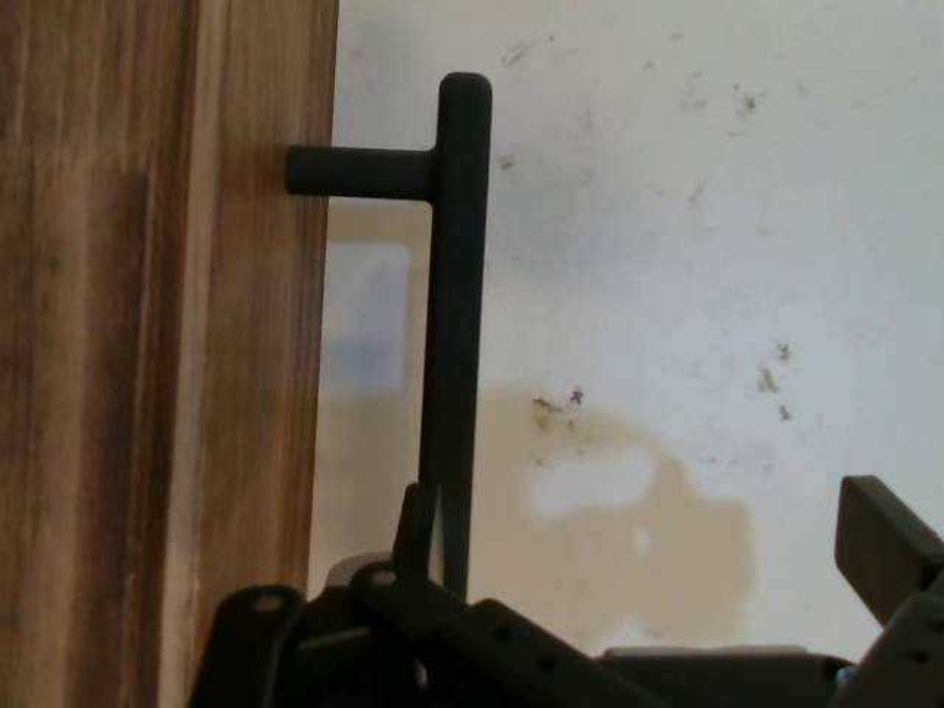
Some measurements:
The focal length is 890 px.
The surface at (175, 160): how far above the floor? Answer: Relative to the floor, the height of the surface at (175, 160) is 12.9 cm.
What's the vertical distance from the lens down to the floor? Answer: The camera is 30.6 cm above the floor.
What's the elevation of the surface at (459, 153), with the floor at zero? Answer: Relative to the floor, the height of the surface at (459, 153) is 7.1 cm.
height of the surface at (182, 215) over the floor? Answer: Measured up from the floor, the surface at (182, 215) is at 12.7 cm.
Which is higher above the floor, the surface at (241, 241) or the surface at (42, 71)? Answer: Of the surface at (241, 241) and the surface at (42, 71), the surface at (42, 71) is higher.
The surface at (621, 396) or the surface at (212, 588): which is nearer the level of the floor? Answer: The one that's lower is the surface at (621, 396).
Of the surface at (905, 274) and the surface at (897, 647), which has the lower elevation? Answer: The one that's lower is the surface at (905, 274).
